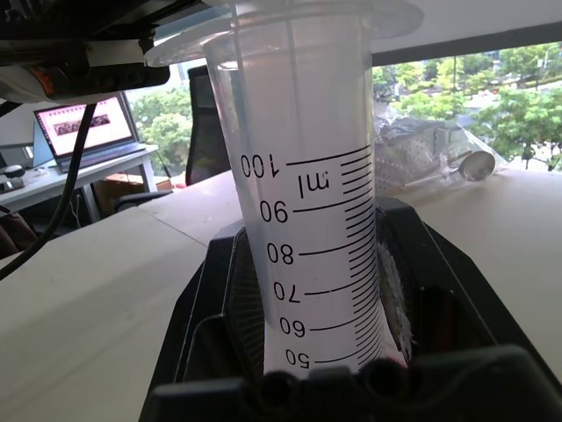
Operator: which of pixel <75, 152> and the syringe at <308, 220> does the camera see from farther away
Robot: The more distant is pixel <75, 152>.
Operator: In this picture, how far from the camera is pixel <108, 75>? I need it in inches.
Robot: Somewhere near 4.3 inches.
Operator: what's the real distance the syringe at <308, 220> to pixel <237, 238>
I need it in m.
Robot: Looks like 0.019 metres.
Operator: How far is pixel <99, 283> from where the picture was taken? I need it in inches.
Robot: Its depth is about 15.2 inches.
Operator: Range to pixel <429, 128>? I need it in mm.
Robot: Around 431 millimetres.
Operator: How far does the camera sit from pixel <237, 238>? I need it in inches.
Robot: 3.2 inches or so.
